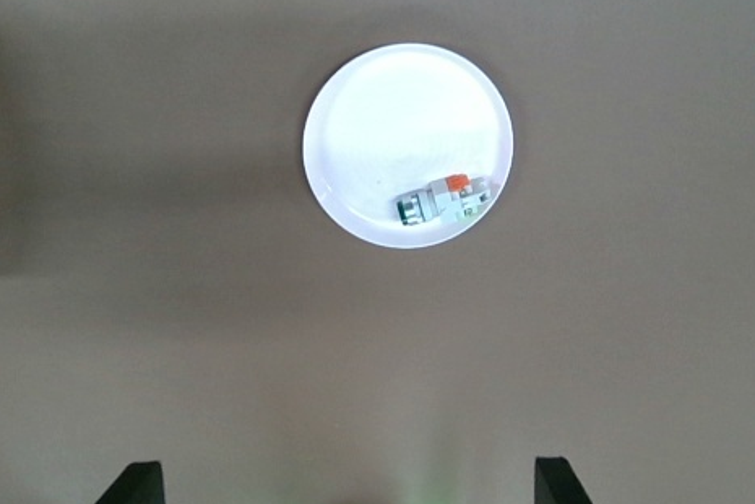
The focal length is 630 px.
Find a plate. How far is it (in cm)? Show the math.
Pixel: (411, 116)
Edge pixels: (304, 146), (512, 146)
Size in pixels = 512 - 304 = 208 px
Physical size ≈ 18.6 cm
Distance = focal length * physical size / size in pixels = 630 * 18.6 / 208 = 56.3 cm
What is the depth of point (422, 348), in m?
0.66
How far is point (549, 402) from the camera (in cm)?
69.8
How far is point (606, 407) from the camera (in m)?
0.70
